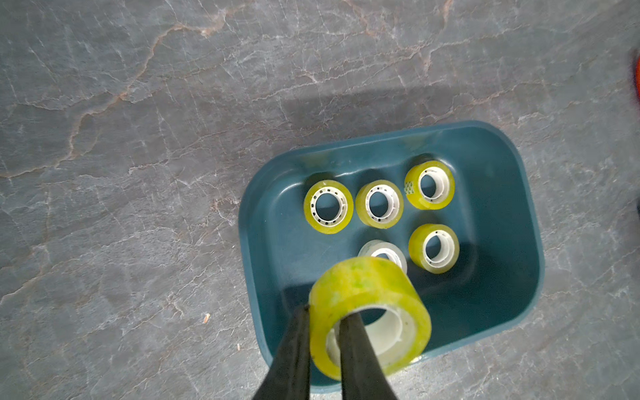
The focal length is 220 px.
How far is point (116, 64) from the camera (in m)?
0.212
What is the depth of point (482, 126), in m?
0.197
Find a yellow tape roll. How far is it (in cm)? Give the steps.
Location: (383, 186)
Endpoints: (370, 183), (389, 227)
Size in the image = sqrt((389 - 370)^2 + (227 - 183)^2) = 48 px
True size ≈ 4.6 cm
Depth = focal length * true size / size in the image = 220 * 4.6 / 48 = 21.1 cm
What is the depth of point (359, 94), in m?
0.250
